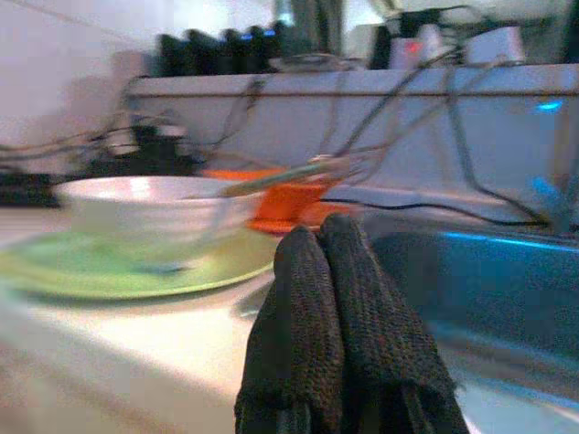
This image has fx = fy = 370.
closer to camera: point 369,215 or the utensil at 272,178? the utensil at 272,178
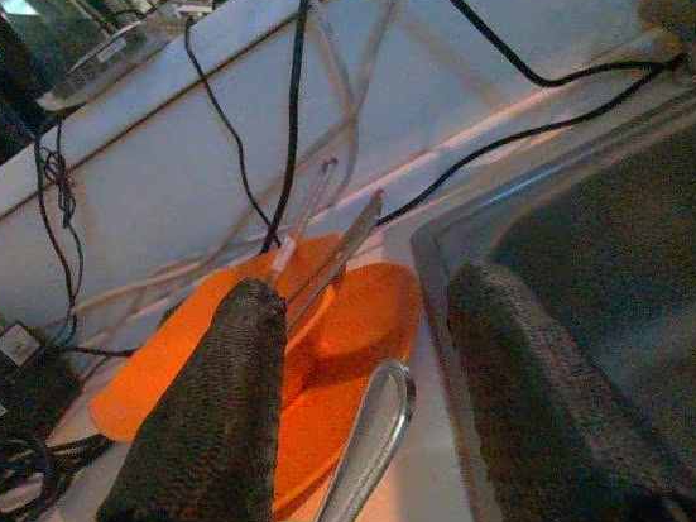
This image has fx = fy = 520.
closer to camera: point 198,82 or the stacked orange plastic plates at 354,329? the stacked orange plastic plates at 354,329
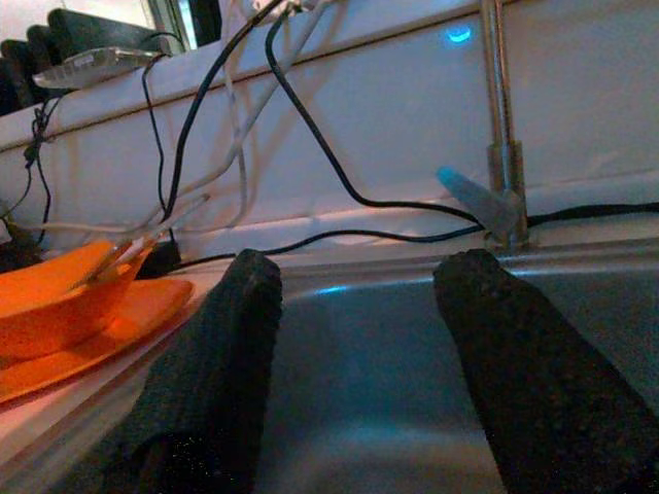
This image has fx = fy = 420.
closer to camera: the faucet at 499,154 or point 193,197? the faucet at 499,154
